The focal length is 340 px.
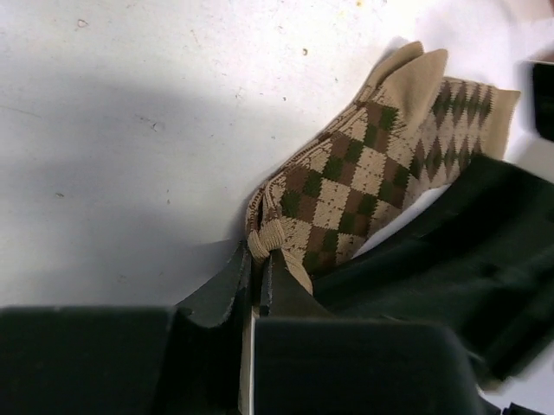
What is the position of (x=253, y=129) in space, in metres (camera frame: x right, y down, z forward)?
(-0.009, -0.033, 0.140)

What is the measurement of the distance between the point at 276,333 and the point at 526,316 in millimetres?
160

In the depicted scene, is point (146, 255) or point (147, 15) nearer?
point (147, 15)

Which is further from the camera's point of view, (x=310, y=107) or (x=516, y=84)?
(x=516, y=84)

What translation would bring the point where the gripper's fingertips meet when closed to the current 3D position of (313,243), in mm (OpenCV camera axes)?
(25, 0, 25)

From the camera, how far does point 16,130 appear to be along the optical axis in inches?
3.51

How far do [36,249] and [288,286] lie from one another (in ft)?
0.247

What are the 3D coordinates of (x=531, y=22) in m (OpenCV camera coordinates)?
(0.250, -0.183, 0.328)

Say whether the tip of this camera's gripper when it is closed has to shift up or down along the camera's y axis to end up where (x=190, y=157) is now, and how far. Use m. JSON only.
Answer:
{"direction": "up", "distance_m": 0.037}

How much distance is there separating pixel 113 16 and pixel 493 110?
11.88 inches

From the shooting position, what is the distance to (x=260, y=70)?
5.33 inches

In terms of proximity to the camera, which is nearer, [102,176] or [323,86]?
[102,176]

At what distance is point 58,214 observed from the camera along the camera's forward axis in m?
0.101

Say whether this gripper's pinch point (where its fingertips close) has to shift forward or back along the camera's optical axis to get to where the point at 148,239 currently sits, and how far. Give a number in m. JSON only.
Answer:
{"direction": "back", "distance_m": 0.027}

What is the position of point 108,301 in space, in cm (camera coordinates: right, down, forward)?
(-5.9, 3.2, 11.8)

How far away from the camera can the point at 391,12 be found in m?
0.181

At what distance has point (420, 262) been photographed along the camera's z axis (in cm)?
18.2

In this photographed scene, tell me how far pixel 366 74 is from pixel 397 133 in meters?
0.039

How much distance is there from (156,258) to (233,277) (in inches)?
1.63

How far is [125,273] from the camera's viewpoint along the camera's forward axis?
0.394 feet

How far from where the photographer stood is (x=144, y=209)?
0.389ft

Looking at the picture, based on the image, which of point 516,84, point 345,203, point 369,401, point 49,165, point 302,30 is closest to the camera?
point 369,401

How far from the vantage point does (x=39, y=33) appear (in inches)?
3.43

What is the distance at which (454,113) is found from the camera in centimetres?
24.8

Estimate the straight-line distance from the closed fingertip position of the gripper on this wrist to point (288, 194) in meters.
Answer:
0.028

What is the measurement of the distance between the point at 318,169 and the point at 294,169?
1.5 centimetres

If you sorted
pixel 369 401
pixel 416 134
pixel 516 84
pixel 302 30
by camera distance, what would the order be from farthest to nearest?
pixel 516 84 > pixel 416 134 > pixel 302 30 > pixel 369 401
